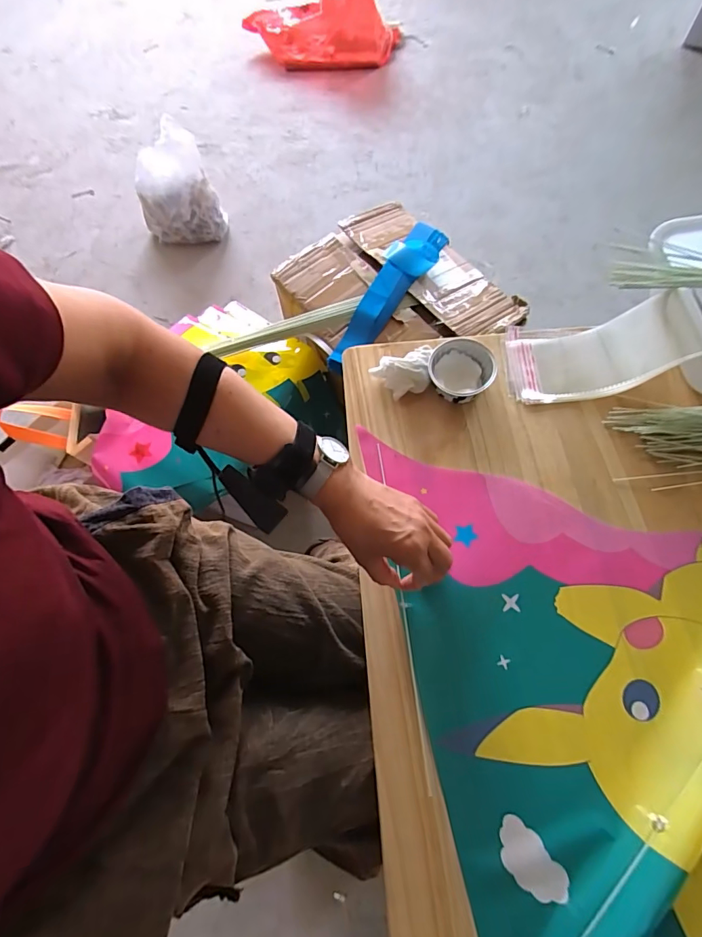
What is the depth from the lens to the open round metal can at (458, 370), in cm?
57.5
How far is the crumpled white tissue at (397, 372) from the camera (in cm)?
58.1
